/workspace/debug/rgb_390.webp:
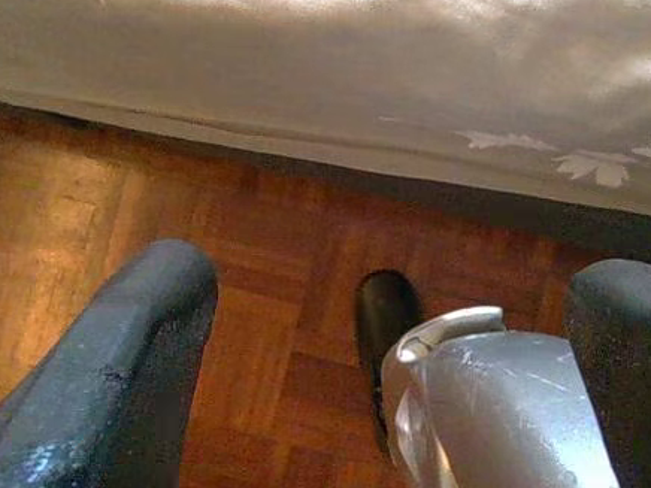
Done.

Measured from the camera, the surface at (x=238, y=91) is 33cm away.
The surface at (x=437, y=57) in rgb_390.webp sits 25cm from the camera.
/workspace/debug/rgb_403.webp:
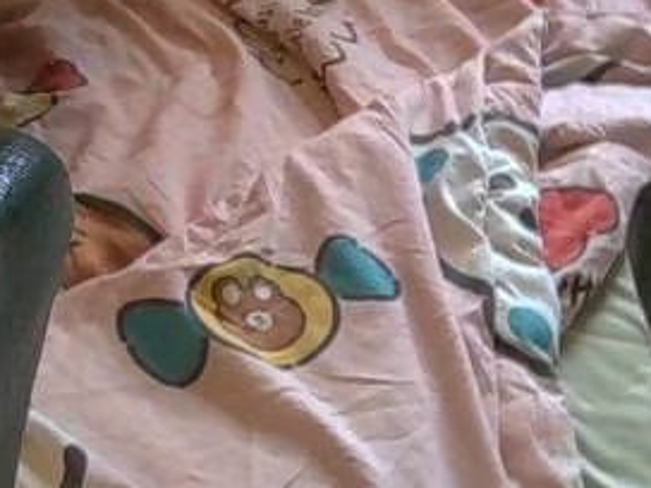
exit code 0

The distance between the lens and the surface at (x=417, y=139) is 60cm.
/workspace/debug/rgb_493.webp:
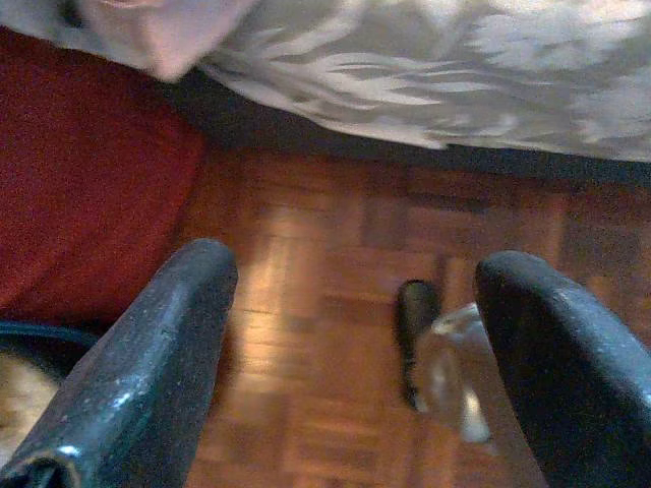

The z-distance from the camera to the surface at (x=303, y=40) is 31cm.
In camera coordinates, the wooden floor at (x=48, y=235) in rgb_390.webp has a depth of 69cm.
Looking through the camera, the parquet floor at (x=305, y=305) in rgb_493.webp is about 68cm away.
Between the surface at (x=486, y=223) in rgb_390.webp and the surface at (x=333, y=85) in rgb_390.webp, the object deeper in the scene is the surface at (x=486, y=223) in rgb_390.webp.
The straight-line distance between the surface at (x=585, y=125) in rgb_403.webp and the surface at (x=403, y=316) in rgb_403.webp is 24cm.
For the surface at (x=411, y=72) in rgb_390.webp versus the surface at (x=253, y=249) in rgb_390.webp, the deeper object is the surface at (x=253, y=249) in rgb_390.webp.
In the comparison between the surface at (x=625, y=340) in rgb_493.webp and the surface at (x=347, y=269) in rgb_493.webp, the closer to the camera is the surface at (x=625, y=340) in rgb_493.webp.
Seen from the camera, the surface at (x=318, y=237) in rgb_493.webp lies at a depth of 67cm.
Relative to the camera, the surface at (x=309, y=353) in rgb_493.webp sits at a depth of 68cm.
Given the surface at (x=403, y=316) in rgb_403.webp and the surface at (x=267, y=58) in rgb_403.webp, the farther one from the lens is the surface at (x=267, y=58) in rgb_403.webp.
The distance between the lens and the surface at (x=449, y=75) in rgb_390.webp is 26cm.
